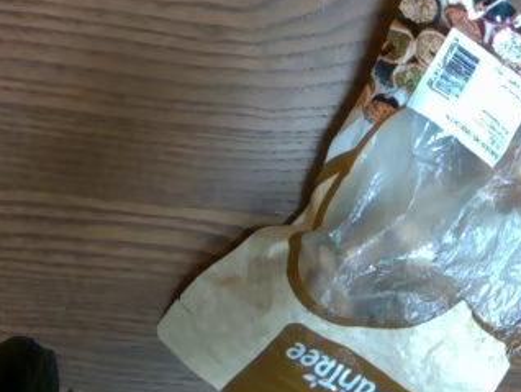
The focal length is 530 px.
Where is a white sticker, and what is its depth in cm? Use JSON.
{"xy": [474, 97], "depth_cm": 21.6}
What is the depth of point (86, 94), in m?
0.251
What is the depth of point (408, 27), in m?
0.229
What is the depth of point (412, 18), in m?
0.228
